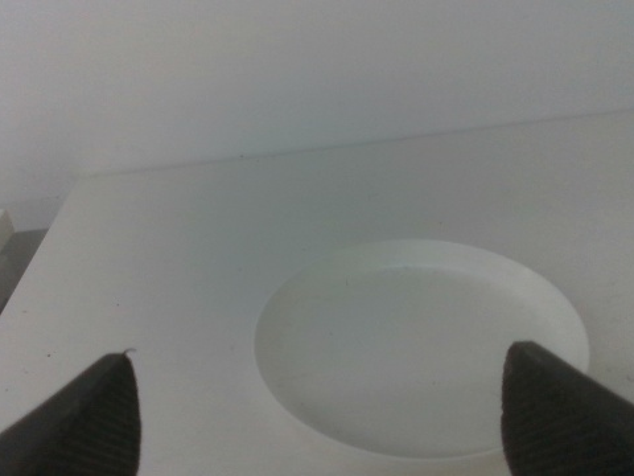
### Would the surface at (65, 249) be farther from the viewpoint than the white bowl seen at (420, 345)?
Yes

